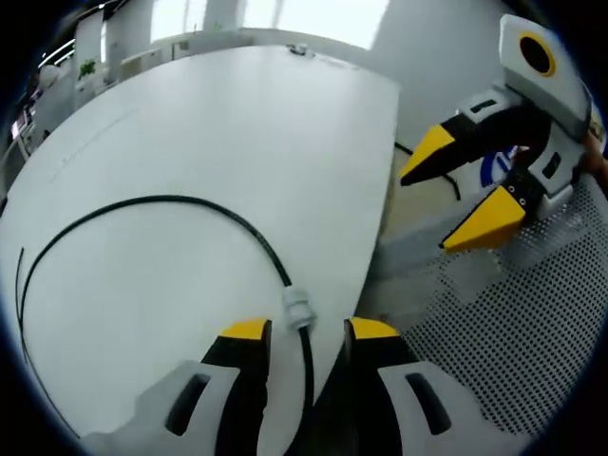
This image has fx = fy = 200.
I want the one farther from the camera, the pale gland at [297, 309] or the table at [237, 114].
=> Probably the table.
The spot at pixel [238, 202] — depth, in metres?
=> 0.197 m.
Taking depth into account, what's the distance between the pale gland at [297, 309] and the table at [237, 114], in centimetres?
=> roughly 33.0 cm
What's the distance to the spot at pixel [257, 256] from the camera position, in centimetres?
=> Roughly 17.1 cm.
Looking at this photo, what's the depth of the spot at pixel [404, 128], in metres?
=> It's about 1.788 m away.
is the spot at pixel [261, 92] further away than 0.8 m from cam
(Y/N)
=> N
